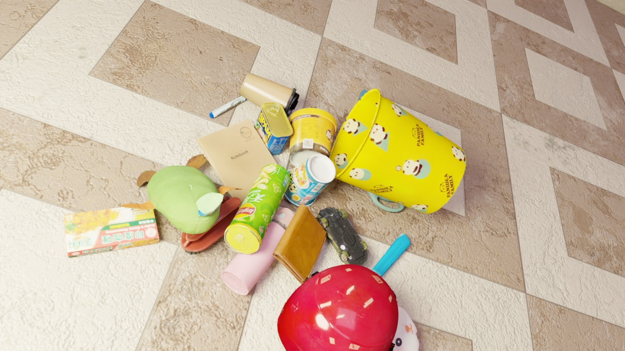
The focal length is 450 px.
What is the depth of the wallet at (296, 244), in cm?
92.1
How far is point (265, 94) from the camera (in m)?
1.077
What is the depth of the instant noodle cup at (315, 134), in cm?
108.0
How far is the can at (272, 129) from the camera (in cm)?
107.3
